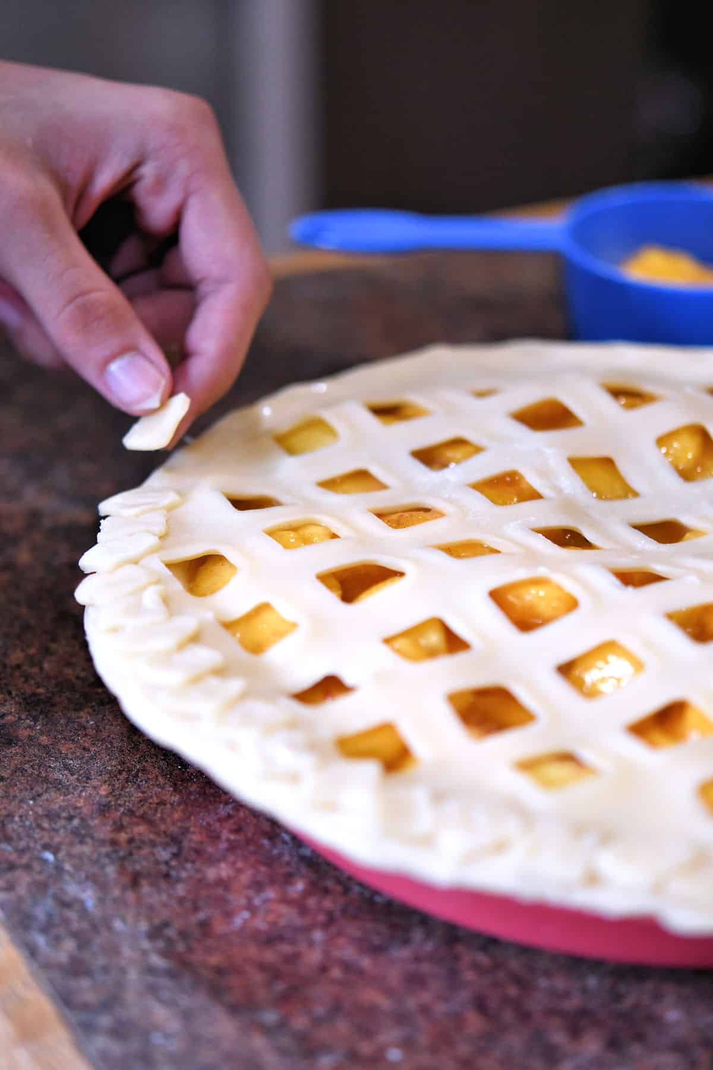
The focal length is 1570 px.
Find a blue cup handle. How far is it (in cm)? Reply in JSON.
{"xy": [422, 232], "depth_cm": 57.3}
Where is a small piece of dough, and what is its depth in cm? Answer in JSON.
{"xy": [157, 425], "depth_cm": 42.6}
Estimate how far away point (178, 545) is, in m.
0.40
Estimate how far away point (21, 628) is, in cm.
44.4
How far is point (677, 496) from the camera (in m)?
0.42
